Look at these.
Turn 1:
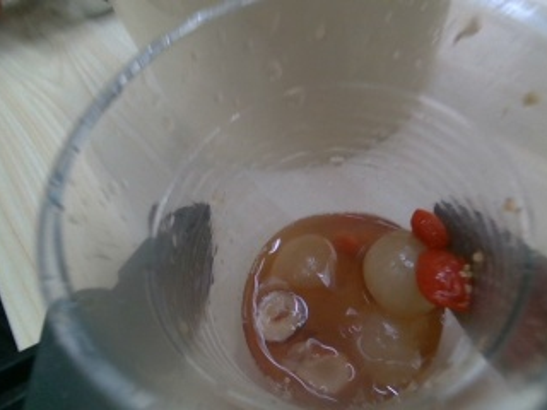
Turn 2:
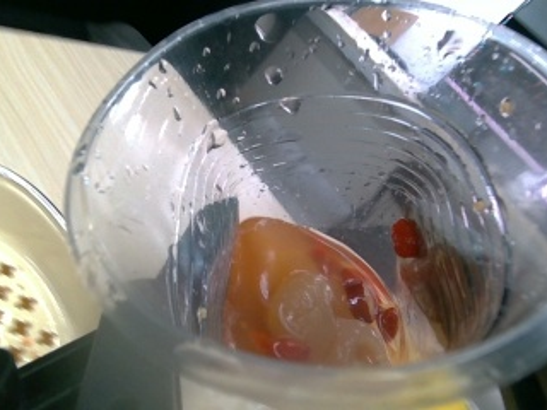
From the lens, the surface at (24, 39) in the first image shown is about 28.0 cm away.
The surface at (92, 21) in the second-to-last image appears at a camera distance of 27.7 cm.
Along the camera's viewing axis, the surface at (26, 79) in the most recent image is 40.2 cm out.
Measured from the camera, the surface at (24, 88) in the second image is 39.2 cm away.
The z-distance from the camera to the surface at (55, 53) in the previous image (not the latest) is 26.0 cm.
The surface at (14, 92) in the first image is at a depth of 24.3 cm.
